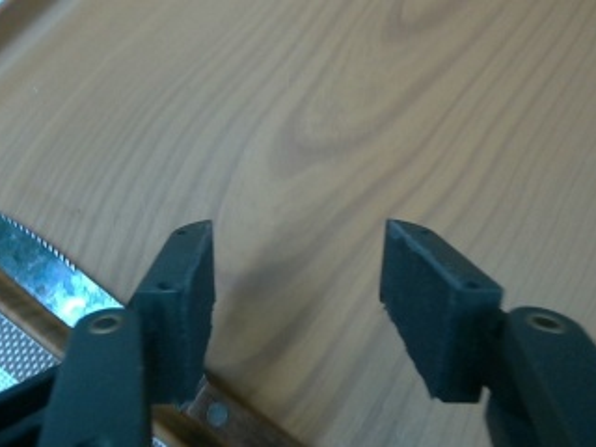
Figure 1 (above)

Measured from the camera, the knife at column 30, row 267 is 121 mm away.
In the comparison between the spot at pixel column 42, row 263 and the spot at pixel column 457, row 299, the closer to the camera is the spot at pixel column 457, row 299.
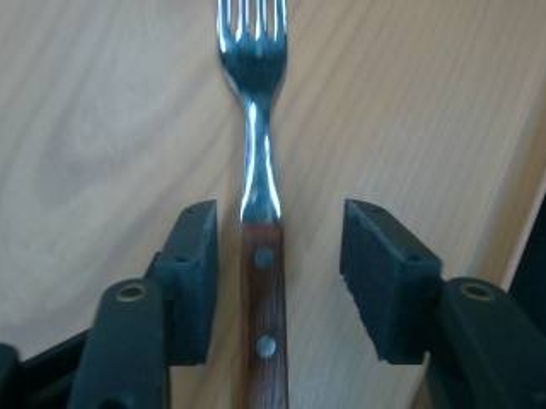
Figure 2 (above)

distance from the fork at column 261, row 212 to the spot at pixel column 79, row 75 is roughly 77 mm
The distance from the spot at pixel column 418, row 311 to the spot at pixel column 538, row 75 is 129 mm.
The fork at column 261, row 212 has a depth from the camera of 101 mm.
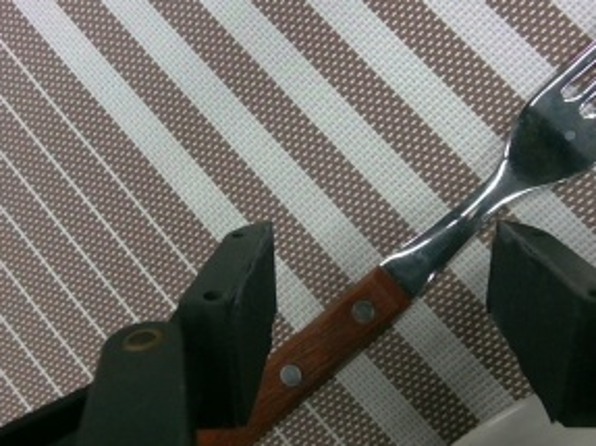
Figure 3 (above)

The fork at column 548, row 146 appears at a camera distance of 112 mm.
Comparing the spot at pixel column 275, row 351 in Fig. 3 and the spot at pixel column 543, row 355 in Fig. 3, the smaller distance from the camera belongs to the spot at pixel column 543, row 355 in Fig. 3.
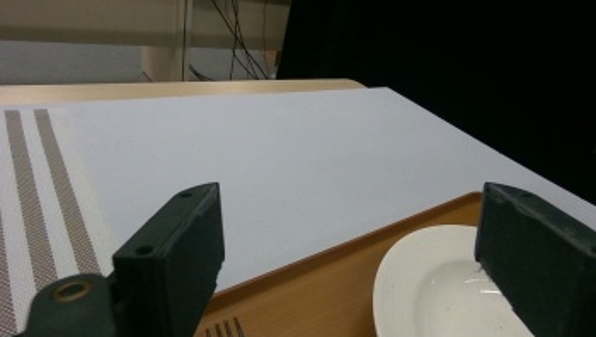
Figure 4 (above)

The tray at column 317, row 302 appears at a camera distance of 249 mm.
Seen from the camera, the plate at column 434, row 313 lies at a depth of 248 mm.
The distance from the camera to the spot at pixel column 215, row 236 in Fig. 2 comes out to 95 mm.
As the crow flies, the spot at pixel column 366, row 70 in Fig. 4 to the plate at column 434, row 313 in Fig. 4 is 1274 mm.
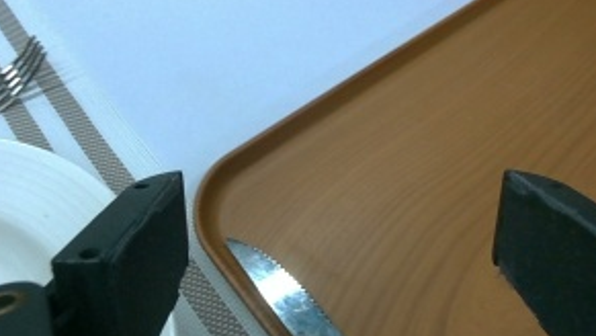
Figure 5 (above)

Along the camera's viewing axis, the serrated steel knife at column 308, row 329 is 166 mm out.
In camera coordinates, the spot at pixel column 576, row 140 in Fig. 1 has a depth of 164 mm.
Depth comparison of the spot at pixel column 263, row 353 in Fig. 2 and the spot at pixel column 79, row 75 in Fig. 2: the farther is the spot at pixel column 79, row 75 in Fig. 2.
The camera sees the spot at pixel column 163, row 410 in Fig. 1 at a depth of 105 mm.
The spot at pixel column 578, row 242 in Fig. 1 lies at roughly 152 mm from the camera.
